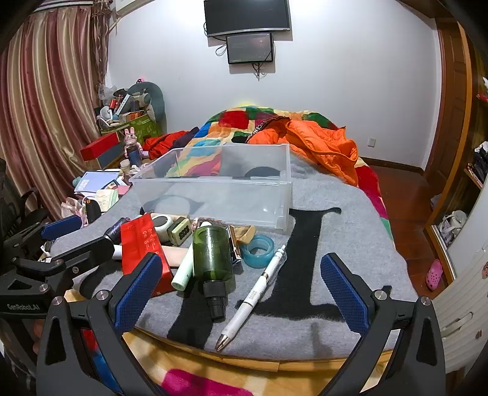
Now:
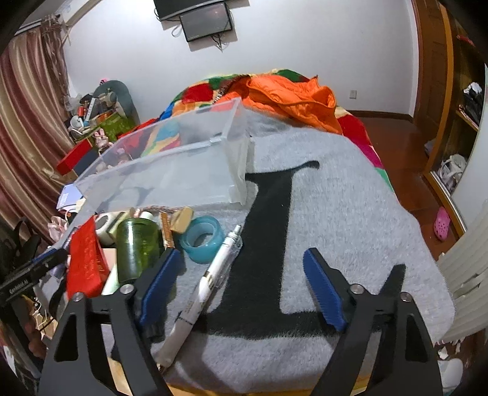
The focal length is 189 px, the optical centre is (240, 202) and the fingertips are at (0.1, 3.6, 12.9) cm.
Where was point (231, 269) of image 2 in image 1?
[278, 274]
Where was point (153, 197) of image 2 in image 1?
[206, 210]
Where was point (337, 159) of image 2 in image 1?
[354, 208]
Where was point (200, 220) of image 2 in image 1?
[257, 237]
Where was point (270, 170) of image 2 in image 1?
[305, 209]
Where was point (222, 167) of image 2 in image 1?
[274, 202]
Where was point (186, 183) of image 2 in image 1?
[239, 206]
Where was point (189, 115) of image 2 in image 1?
[236, 144]
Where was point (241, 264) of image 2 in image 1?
[284, 271]
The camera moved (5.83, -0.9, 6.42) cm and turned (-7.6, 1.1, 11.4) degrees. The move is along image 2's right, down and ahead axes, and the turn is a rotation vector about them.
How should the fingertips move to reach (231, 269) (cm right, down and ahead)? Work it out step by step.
In image 1: (278, 274)
Lens distortion: too large to triangulate
Estimated depth ≈ 14.3 cm
Right of the camera ≈ -0.7 cm
Down from the camera ≈ 5.3 cm
From the fingertips = (right, down, depth) - fingertips = (-0.7, 5.3, 14.3) - (0.1, 3.6, 12.9) = (-0.8, 1.7, 1.4) cm
Is that point where the fingertips would close? no
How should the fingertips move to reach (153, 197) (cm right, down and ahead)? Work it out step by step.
In image 1: (206, 210)
Lens distortion: too large to triangulate
Estimated depth ≈ 20.7 cm
Right of the camera ≈ -10.2 cm
Down from the camera ≈ -0.6 cm
From the fingertips = (right, down, depth) - fingertips = (-10.2, -0.6, 20.7) - (0.1, 3.6, 12.9) = (-10.3, -4.2, 7.8) cm
Is that point where the fingertips would close? no
